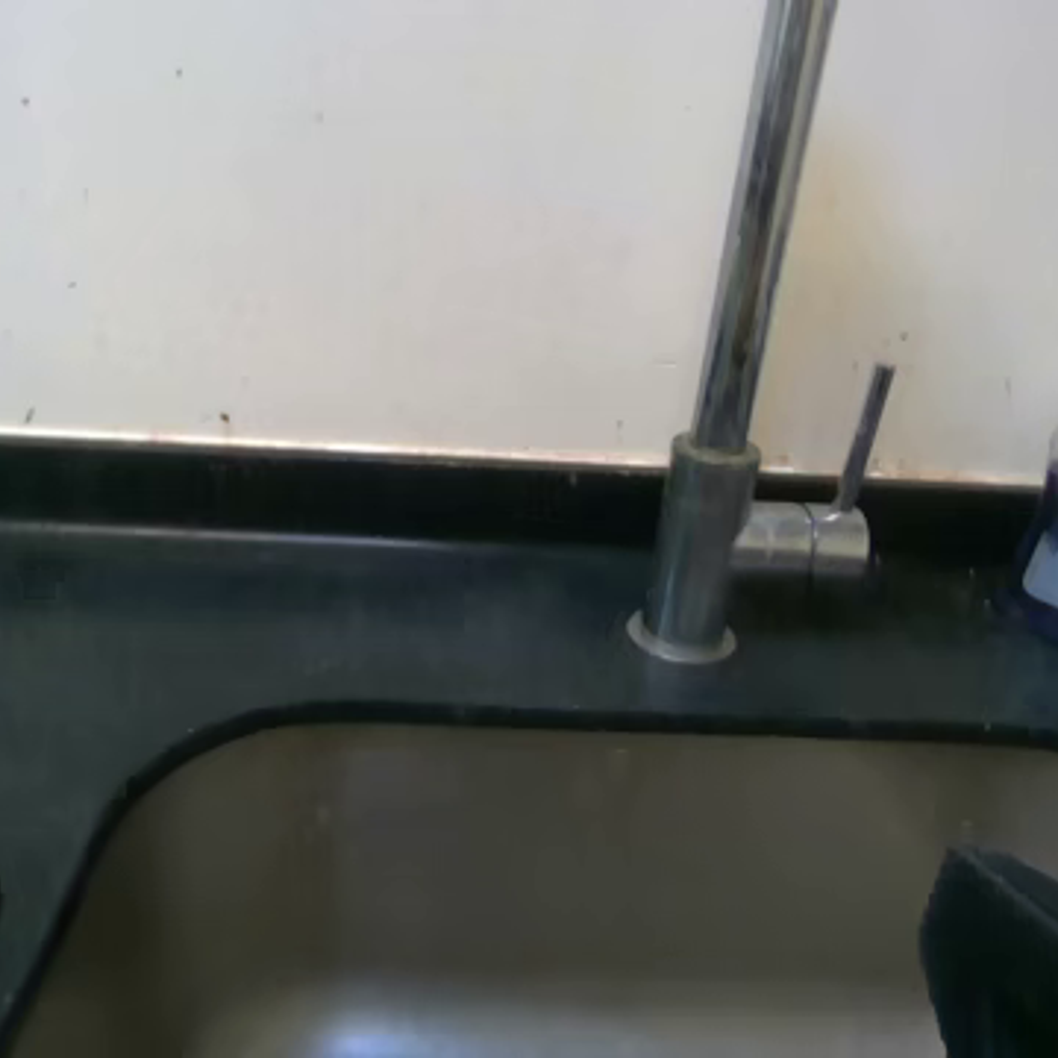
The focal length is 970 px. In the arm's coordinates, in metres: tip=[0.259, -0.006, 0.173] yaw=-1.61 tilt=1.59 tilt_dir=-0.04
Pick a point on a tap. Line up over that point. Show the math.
Tap: pixel (745, 324)
Spot straight below the gripper: below the image
Error right in the image ~ 0.104 m
Error up in the image ~ 0.299 m
Image right, in the arm's axes = (cos(yaw), sin(yaw)) = (cos(-1.61), sin(-1.61)) = (-0.039, -0.999)
Image up, in the arm's axes = (-sin(yaw), cos(yaw)) = (0.999, -0.039)
Move = error right * image right + error up * image up = 0.104 * (-0.039, -0.999) + 0.299 * (0.999, -0.039) = (0.295, -0.116) m
New position = tip + move = (0.259, -0.006) + (0.295, -0.116) = (0.554, -0.122) m
Distance to move = sqrt(0.295**2 + (-0.116)**2) = 0.317 m
Lined up already (within 0.02 m)? 0.317 >= 0.02, so no
